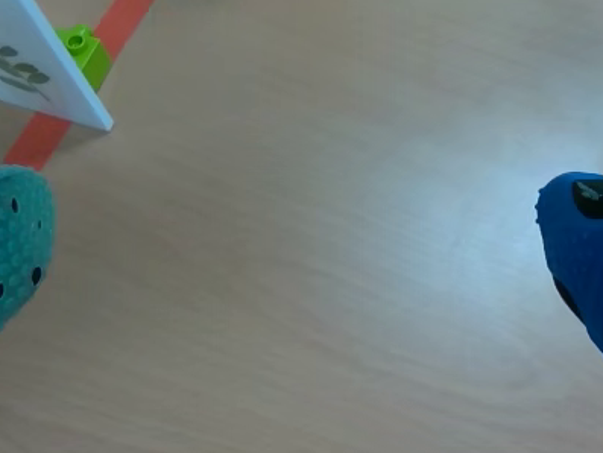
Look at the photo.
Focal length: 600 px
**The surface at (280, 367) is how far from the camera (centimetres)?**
~26 cm

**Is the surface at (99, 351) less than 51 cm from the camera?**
yes

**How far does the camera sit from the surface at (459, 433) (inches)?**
~10 in

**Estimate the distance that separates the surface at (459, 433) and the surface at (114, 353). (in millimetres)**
~149 mm

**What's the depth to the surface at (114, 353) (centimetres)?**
~27 cm

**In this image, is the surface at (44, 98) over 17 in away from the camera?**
no

